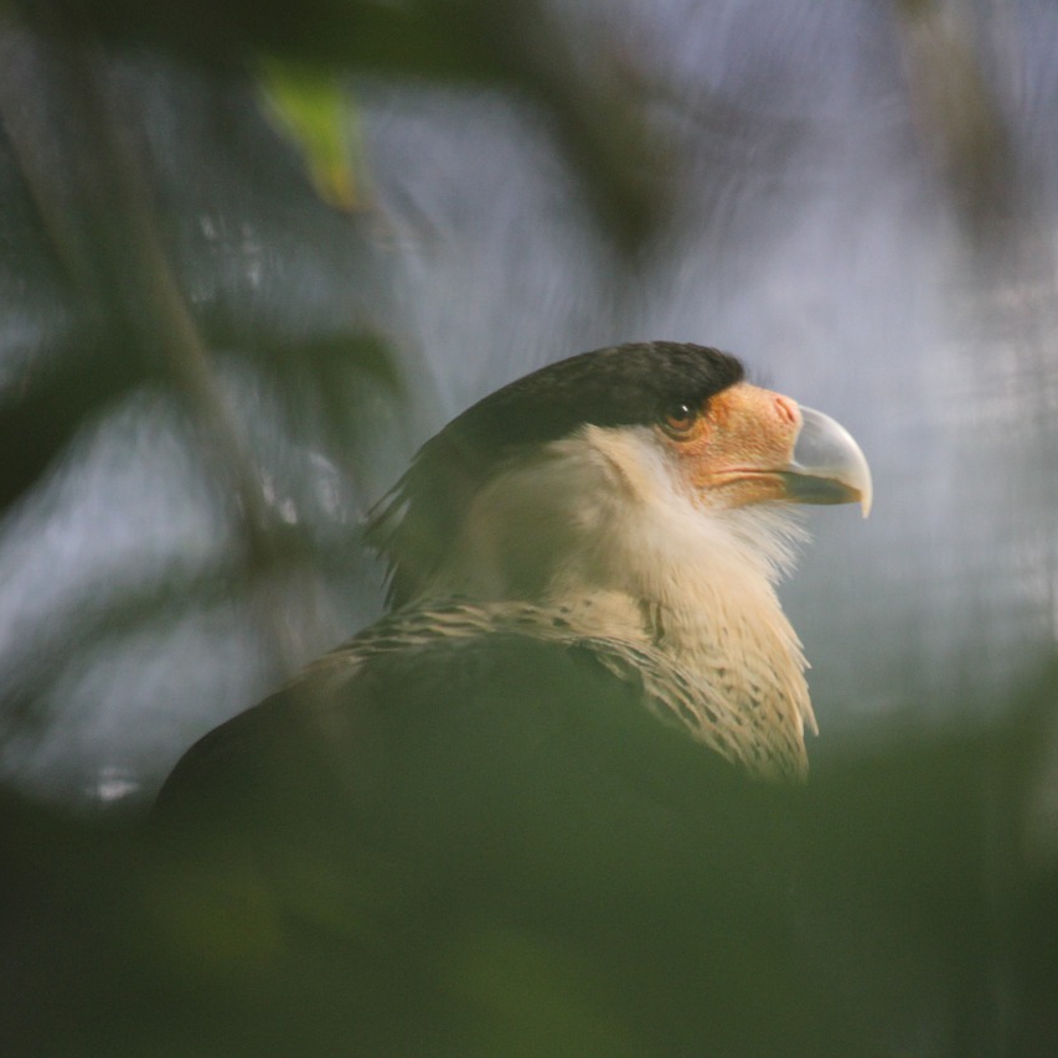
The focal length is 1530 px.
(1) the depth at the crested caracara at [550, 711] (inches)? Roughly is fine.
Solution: 13 inches.
